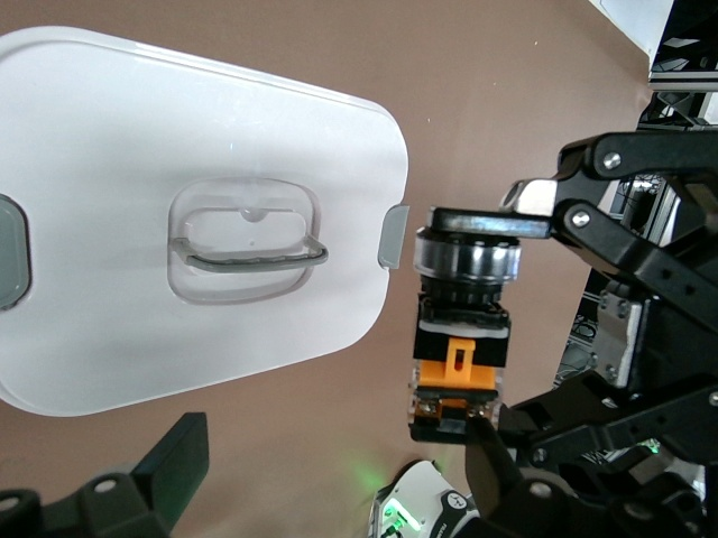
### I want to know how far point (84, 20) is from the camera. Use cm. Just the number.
34.4

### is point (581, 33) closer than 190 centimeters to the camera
yes

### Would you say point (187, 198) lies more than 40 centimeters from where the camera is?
no

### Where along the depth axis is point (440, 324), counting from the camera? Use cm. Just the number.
14.0

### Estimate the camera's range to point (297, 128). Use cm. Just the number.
32.7

